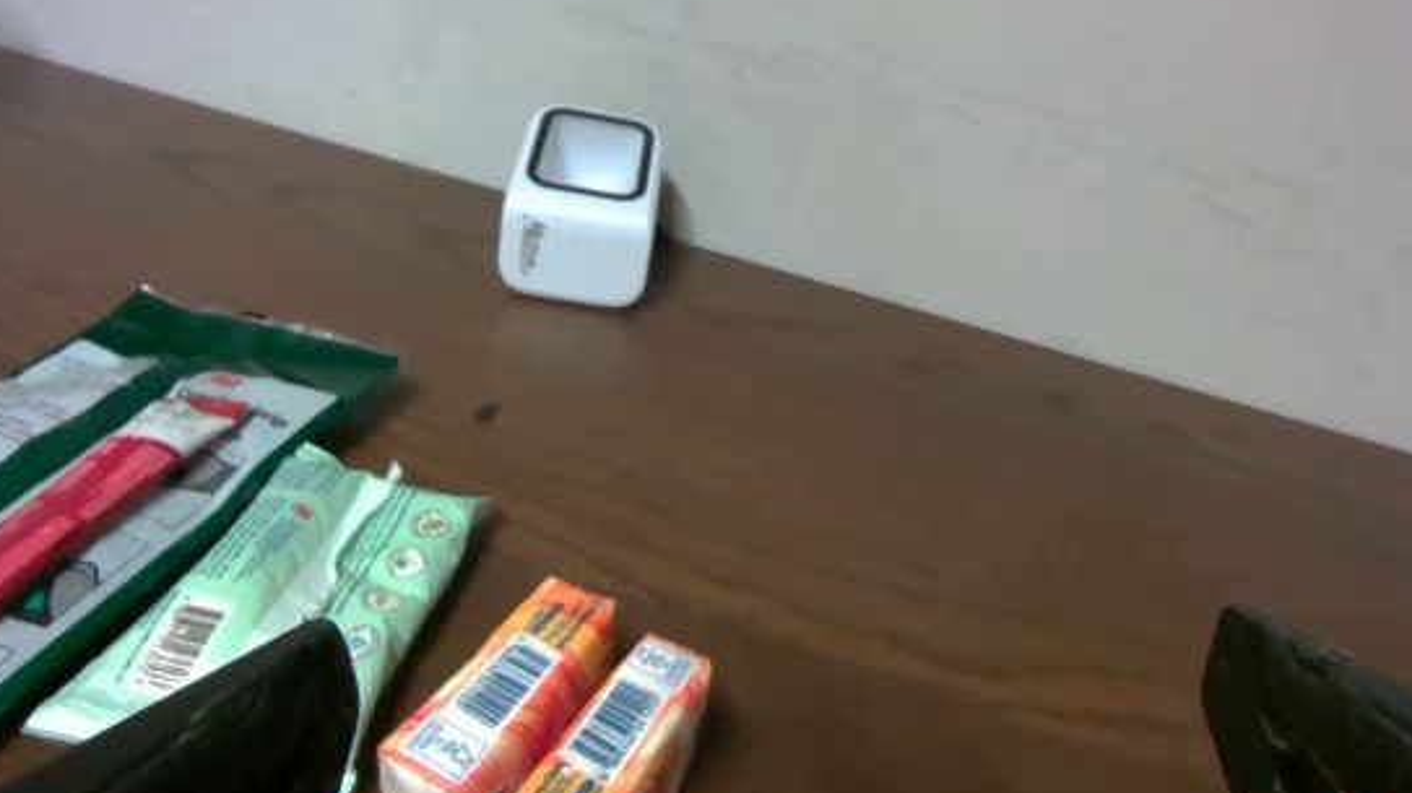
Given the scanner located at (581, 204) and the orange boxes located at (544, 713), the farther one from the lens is the scanner.
